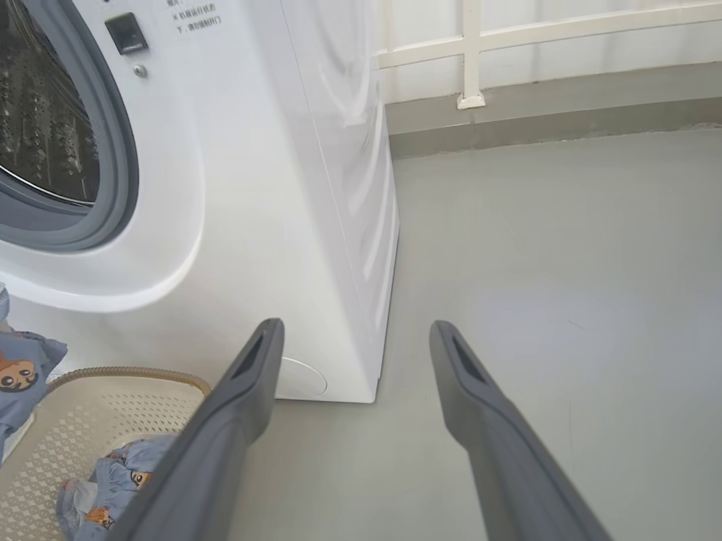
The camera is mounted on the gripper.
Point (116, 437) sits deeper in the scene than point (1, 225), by 144 mm.
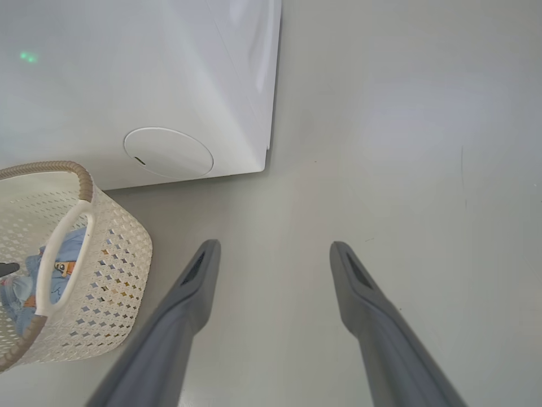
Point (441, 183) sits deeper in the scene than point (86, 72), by 79 mm.
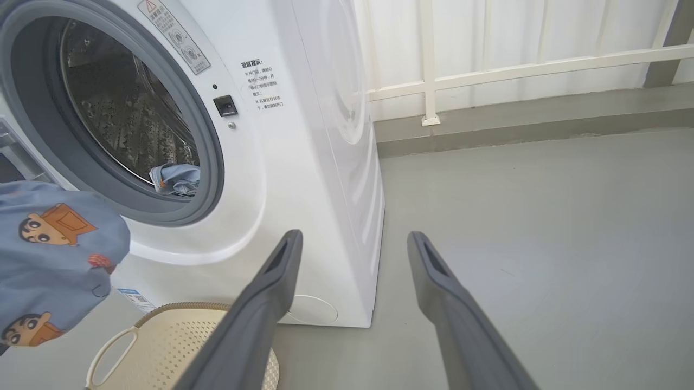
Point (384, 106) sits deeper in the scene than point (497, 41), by 220 mm.
